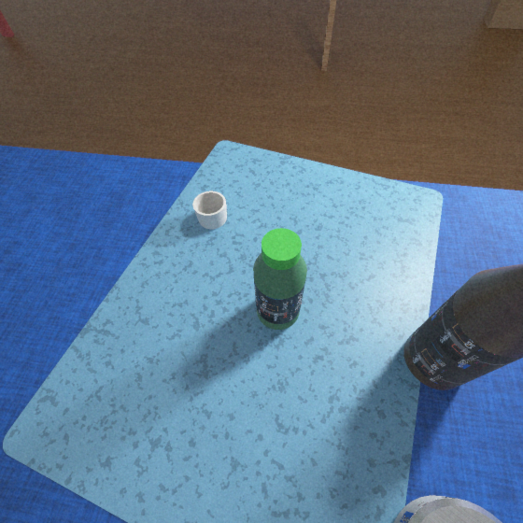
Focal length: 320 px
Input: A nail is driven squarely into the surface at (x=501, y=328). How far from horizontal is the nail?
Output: 25 degrees
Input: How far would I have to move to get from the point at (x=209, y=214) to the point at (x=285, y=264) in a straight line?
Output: 0.17 m
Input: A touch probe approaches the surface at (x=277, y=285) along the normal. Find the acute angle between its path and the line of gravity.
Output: 67 degrees
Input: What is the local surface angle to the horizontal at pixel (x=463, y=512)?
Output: 1 degree
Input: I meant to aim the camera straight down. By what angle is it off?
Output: 33 degrees
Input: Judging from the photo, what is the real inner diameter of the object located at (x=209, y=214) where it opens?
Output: 0.03 m
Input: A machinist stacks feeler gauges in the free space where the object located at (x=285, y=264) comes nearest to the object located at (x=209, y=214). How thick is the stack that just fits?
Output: 0.11 m
